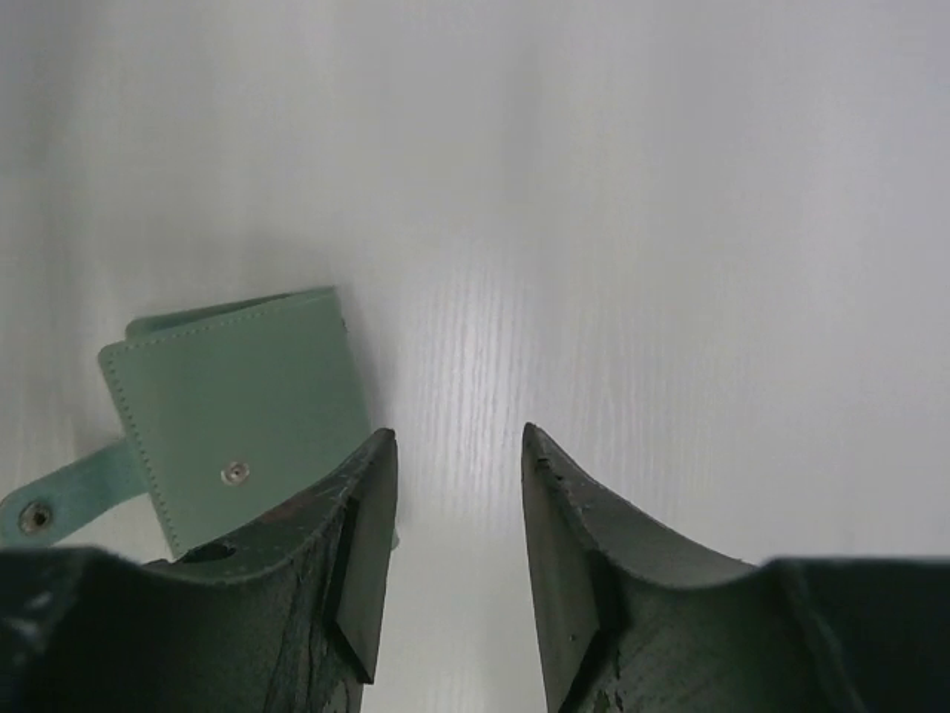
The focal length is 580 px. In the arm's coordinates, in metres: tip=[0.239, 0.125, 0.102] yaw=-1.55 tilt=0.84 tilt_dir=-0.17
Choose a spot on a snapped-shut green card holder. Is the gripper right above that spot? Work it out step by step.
Snapped-shut green card holder: at (239, 400)
Where the gripper would land: (416, 398)
Error right in the picture: about -0.064 m
Error up in the picture: about 0.003 m
Picture right, in the arm's axes = (cos(yaw), sin(yaw)) = (cos(-1.55), sin(-1.55)) = (0.021, -1.000)
Picture up, in the arm's axes = (-sin(yaw), cos(yaw)) = (1.000, 0.021)
Move = error right * picture right + error up * picture up = -0.064 * (0.021, -1.000) + 0.003 * (1.000, 0.021) = (0.002, 0.064) m
Target = tip + move = (0.239, 0.125) + (0.002, 0.064) = (0.241, 0.189) m
Length of the move = sqrt(0.002^2 + 0.064^2) = 0.064 m
Lined up (within 0.02 m)? 0.064 >= 0.02, so no
